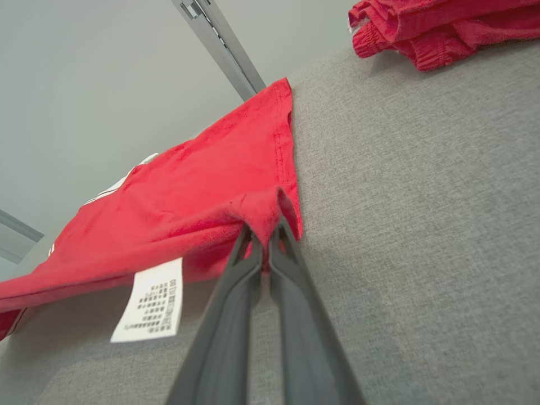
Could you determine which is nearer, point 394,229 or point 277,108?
point 394,229

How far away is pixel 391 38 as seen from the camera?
19.4 centimetres

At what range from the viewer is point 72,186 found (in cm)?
85.4

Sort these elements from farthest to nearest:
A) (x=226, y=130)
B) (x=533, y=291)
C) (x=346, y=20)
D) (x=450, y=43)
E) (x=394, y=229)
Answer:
(x=346, y=20) → (x=226, y=130) → (x=450, y=43) → (x=394, y=229) → (x=533, y=291)

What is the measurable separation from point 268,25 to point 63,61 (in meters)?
0.48

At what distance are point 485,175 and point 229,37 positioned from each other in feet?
2.04

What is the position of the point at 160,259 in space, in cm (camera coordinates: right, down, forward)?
(-5.2, 2.7, 13.0)

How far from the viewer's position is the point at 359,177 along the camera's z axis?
0.17 metres

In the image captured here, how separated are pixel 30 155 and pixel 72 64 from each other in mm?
339

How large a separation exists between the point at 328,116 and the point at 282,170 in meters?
0.06

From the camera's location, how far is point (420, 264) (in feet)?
0.42

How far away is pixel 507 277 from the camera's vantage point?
0.11 m

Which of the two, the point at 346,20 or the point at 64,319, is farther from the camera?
the point at 346,20

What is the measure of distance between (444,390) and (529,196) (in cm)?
8.9

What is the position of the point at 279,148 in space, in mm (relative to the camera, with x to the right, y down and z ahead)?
(9, -45, 232)

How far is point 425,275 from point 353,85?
177 millimetres

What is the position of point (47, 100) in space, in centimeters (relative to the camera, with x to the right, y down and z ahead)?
(-57.1, -26.2, 67.2)

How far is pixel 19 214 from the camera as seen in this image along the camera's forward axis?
0.92m

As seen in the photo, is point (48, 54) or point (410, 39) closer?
point (410, 39)

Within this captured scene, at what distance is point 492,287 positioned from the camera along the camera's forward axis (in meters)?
0.11

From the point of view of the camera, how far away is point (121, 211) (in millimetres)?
328

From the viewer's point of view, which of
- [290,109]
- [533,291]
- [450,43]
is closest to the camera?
[533,291]

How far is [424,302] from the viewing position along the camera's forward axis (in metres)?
0.12
